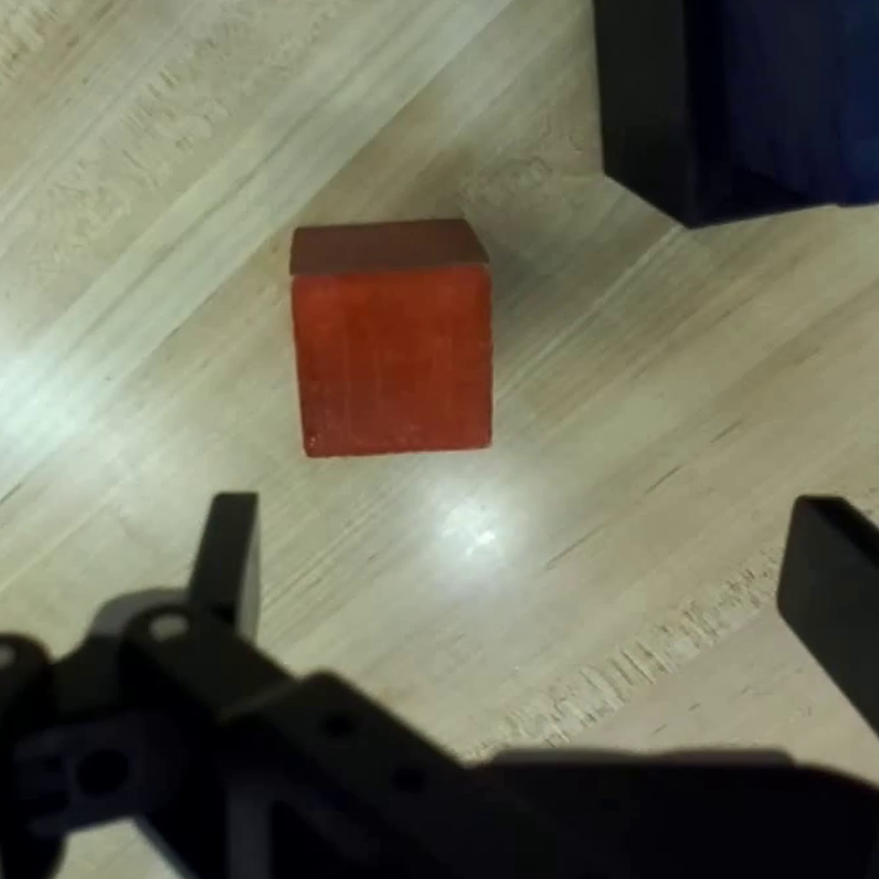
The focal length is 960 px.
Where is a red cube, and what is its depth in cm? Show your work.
Position in the image: (394, 360)
Edge pixels: (293, 343), (492, 332)
Apparent size = sqrt((492 - 293)^2 + (343 - 332)^2) = 199 px
Actual size: about 4.9 cm
Depth = focal length * actual size / apparent size = 960 * 4.9 / 199 = 23.6 cm
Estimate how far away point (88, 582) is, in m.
0.329
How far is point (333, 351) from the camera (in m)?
0.239
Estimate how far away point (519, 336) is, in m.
0.293
